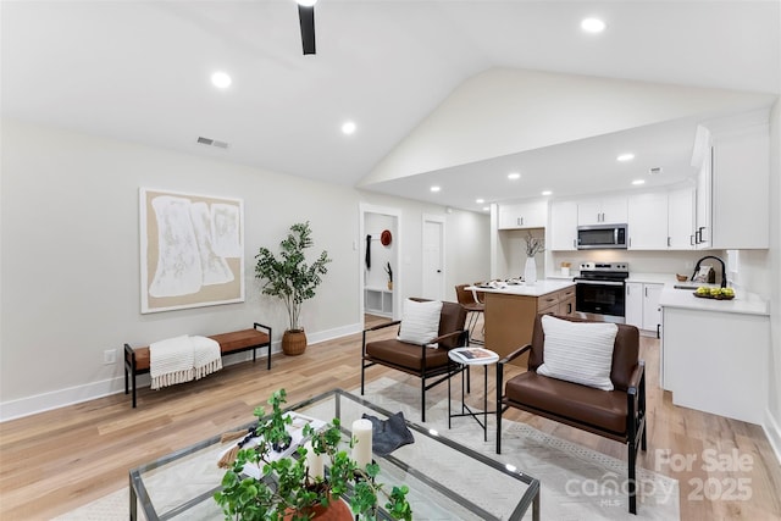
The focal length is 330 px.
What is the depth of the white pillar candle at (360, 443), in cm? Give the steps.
Edges: (362, 418), (361, 469)
Real size ≈ 23.2 cm
Size in pixels = √((362 − 361)² + (469 − 418)²) = 51 px
Depth = focal length × real size ÷ size in pixels = 330 × 23.2 ÷ 51 = 150.1 cm
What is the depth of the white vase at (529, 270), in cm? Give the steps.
Edges: (529, 256), (529, 284)
Real size ≈ 36.7 cm
Size in pixels = 284 − 256 = 28 px
Depth = focal length × real size ÷ size in pixels = 330 × 36.7 ÷ 28 = 432.5 cm
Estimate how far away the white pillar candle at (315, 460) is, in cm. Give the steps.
Edges: (309, 441), (315, 479)
Real size ≈ 16.3 cm
Size in pixels = √((315 − 309)² + (479 − 441)²) = 38 px
Depth = focal length × real size ÷ size in pixels = 330 × 16.3 ÷ 38 = 141.6 cm
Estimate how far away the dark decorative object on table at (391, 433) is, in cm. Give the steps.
Edges: (369, 414), (383, 455)
Real size ≈ 23.2 cm
Size in pixels = √((383 − 369)² + (455 − 414)²) = 43 px
Depth = focal length × real size ÷ size in pixels = 330 × 23.2 ÷ 43 = 178.0 cm
